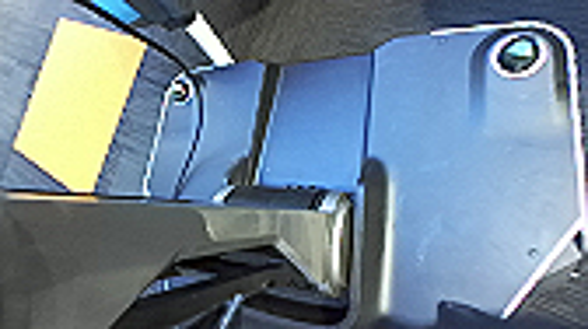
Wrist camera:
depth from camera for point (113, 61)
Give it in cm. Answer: Its depth is about 108.1 cm.
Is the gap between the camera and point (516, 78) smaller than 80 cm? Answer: yes
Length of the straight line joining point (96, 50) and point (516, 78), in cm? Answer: The distance is about 127.7 cm.
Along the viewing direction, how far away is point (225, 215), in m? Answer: Approximately 0.201 m.
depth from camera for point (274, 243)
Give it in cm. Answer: The camera is 26.4 cm from point (274, 243).
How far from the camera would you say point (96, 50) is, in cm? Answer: It's about 112.2 cm away.
